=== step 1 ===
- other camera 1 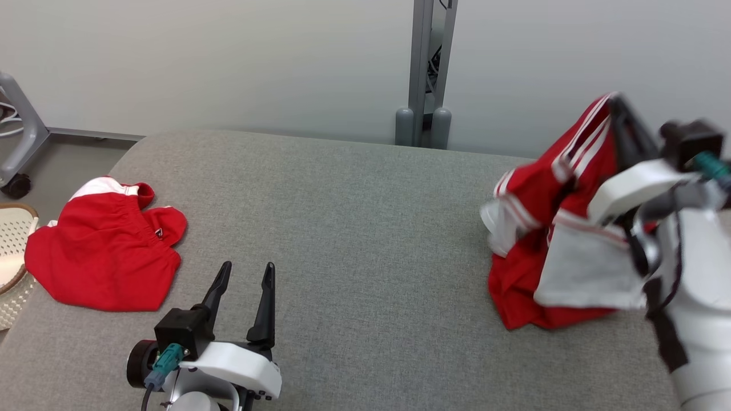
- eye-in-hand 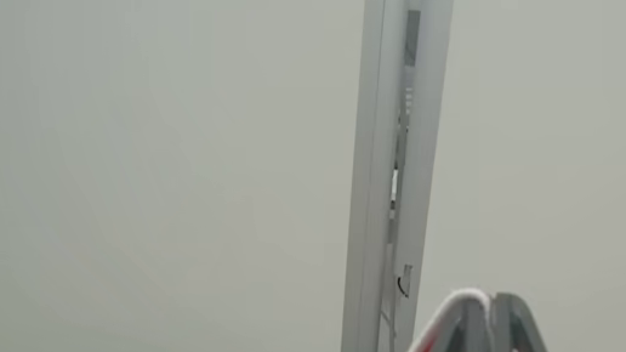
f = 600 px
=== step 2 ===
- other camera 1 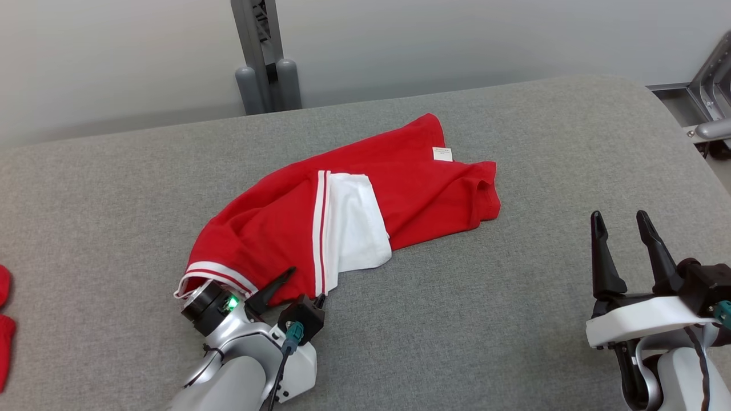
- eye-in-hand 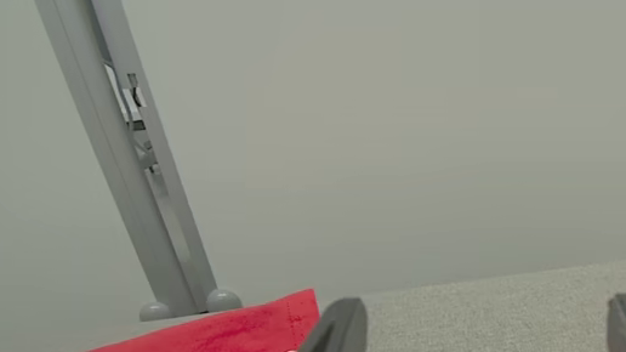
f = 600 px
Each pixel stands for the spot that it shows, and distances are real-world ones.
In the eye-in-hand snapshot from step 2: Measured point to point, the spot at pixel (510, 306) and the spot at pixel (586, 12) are 0.343 m apart.
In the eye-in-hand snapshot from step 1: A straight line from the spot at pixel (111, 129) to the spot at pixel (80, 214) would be 0.108 m long.
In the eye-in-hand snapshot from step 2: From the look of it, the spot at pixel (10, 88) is 0.688 m from the camera.
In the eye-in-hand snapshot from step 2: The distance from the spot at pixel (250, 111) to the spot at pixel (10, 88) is 0.232 m.
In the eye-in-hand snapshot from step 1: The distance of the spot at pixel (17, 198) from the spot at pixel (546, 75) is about 0.604 m.
